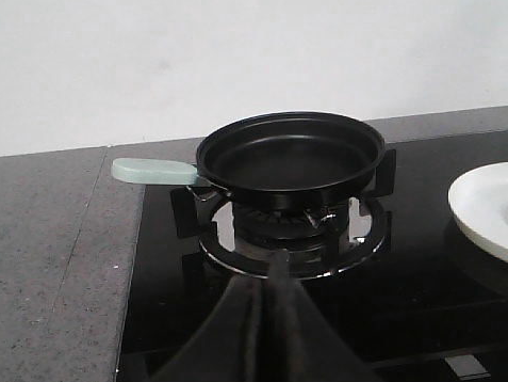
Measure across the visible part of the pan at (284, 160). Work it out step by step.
Actual size ≈ 20.9 cm
Opposite edges: (114, 161), (380, 161)
Size in pixels = 380 − 114 = 266 px
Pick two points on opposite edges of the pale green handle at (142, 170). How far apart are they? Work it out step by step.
Actual size ≈ 6.2 cm
Opposite edges: (112, 169), (197, 174)
Size in pixels = √((197 − 112)² + (174 − 169)²) = 85 px
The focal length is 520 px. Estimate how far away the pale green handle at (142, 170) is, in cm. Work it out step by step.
Distance from the camera = focal length × actual size / size in pixels = 520 × 6.2 / 85 = 37.9 cm
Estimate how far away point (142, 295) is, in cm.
42.8
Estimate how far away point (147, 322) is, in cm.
39.8
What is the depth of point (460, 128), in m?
0.720
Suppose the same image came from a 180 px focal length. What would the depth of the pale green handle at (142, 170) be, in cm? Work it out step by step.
Distance from the camera = focal length × actual size / size in pixels = 180 × 6.2 / 85 = 13.1 cm
